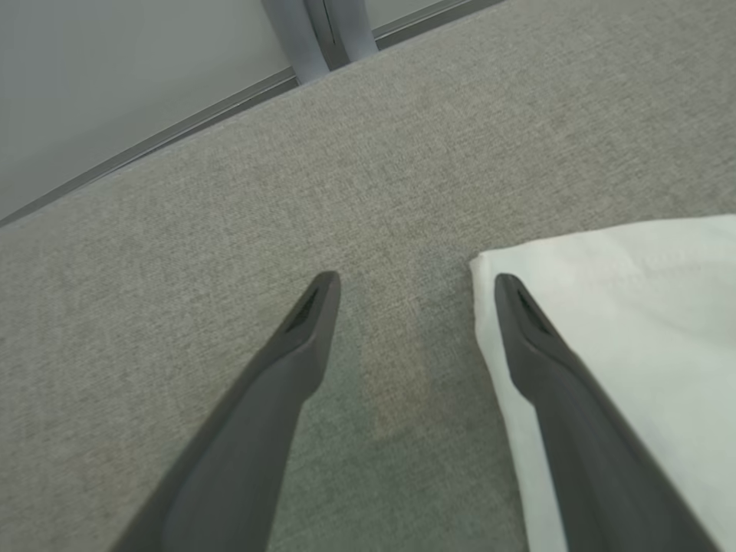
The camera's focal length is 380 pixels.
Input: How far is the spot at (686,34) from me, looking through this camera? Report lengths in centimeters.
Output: The spot at (686,34) appears at a camera distance of 13.3 cm.
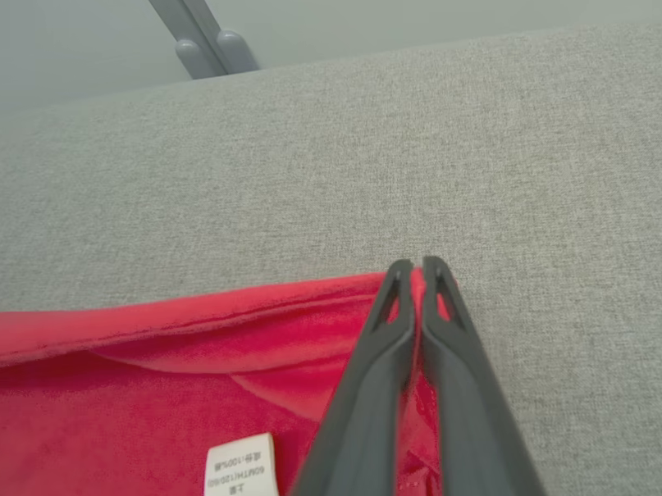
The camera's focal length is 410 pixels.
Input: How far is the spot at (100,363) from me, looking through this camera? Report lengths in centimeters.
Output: The spot at (100,363) appears at a camera distance of 20.2 cm.
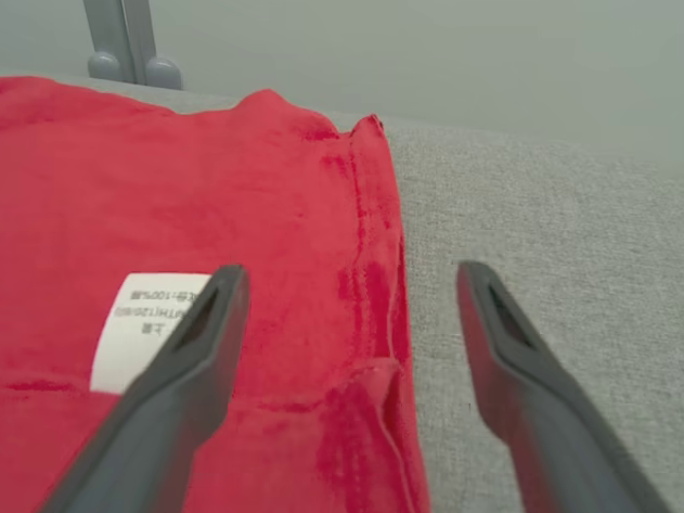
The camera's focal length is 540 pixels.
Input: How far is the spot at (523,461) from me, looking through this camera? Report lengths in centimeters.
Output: The spot at (523,461) appears at a camera distance of 7.6 cm.
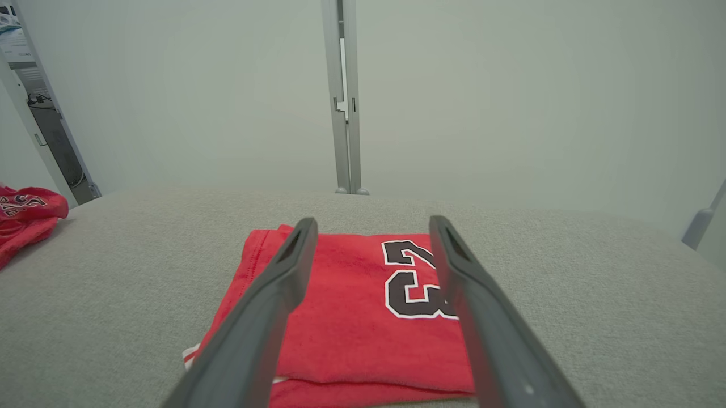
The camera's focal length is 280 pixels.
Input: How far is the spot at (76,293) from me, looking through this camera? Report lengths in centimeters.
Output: The spot at (76,293) appears at a camera distance of 30.2 cm.
